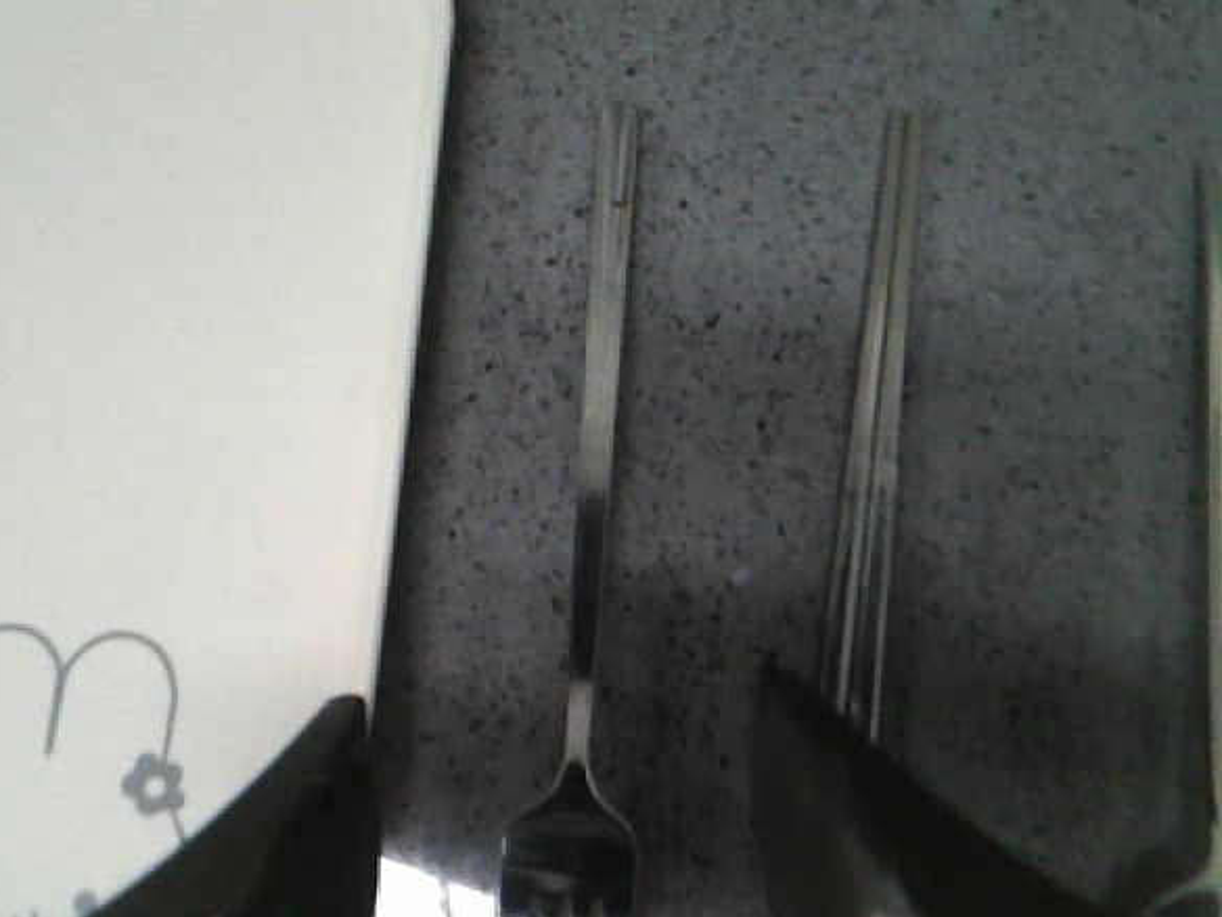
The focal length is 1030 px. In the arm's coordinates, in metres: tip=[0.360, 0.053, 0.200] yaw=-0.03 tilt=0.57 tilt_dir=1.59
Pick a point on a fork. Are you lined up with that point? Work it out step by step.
Fork: pixel (568, 848)
Spot straight below the gripper: (583, 736)
Gap right in the image ≈ -0.002 m
Gap up in the image ≈ -0.019 m
Image right, in the arm's axes = (cos(yaw), sin(yaw)) = (cos(-0.03), sin(-0.03)) = (1.000, -0.030)
Image up, in the arm's axes = (-sin(yaw), cos(yaw)) = (0.030, 1.000)
Move = gap right * image right + gap up * image up = -0.002 * (1.000, -0.030) + (-0.019) * (0.030, 1.000) = (-0.003, -0.019) m
Goal = tip + move = (0.360, 0.053) + (-0.003, -0.019) = (0.357, 0.034) m
Length of the move = sqrt((-0.003)^2 + (-0.019)^2) = 0.019 m
Lined up (within 0.02 m)? 0.019 < 0.02, so yes
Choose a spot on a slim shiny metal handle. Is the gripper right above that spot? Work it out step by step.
Slim shiny metal handle: pixel (620, 124)
Spot straight below the gripper: (583, 736)
Gap right in the image ≈ 0.011 m
Gap up in the image ≈ 0.126 m
Image right, in the arm's axes = (cos(yaw), sin(yaw)) = (cos(-0.03), sin(-0.03)) = (1.000, -0.030)
Image up, in the arm's axes = (-sin(yaw), cos(yaw)) = (0.030, 1.000)
Move = gap right * image right + gap up * image up = 0.011 * (1.000, -0.030) + 0.126 * (0.030, 1.000) = (0.015, 0.126) m
Goal = tip + move = (0.360, 0.053) + (0.015, 0.126) = (0.375, 0.179) m
Length of the move = sqrt(0.015^2 + 0.126^2) = 0.127 m
Lined up (within 0.02 m)? 0.127 >= 0.02, so no
